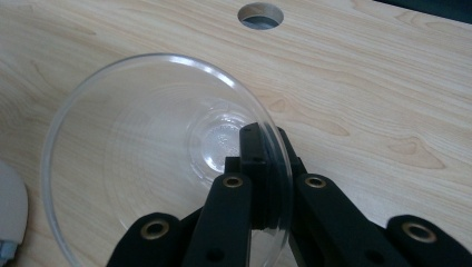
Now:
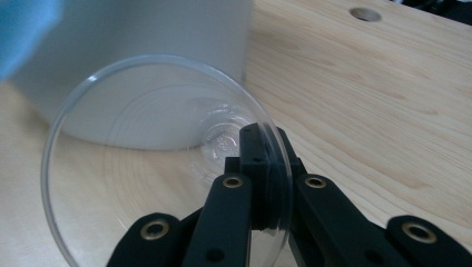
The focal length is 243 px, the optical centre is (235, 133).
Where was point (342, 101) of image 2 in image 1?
hidden
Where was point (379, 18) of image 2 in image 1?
[281, 17]
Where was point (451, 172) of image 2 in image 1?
out of view
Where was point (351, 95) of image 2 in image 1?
hidden
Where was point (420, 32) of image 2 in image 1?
[336, 36]
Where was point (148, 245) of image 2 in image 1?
on the gripper
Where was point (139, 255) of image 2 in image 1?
on the gripper
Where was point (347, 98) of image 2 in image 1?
hidden
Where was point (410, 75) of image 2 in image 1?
[321, 133]
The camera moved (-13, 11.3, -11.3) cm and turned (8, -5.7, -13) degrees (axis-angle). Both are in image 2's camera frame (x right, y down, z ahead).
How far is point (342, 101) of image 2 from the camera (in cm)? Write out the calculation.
In image 1: hidden, so can't triangulate
Estimated depth ≈ 25.4 cm
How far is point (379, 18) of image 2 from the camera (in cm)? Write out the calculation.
In image 1: (281, 17)
Lens distortion: small
Without the rotation = (281, 17) rotated by (-8, 5.7, 13) degrees = (324, 69)
Disparity in x = 324 − 379 = -55 px
Pixels from centre = 324 − 235 = 89 px
Depth = (focal length × move right − pixels from centre × move ahead) / disparity = (243 × (-13) − 89 × (-11.3)) / (-55) = (-3159 − (-1005.7)) / (-55) = -2153.3 / (-55) = 39.2 cm
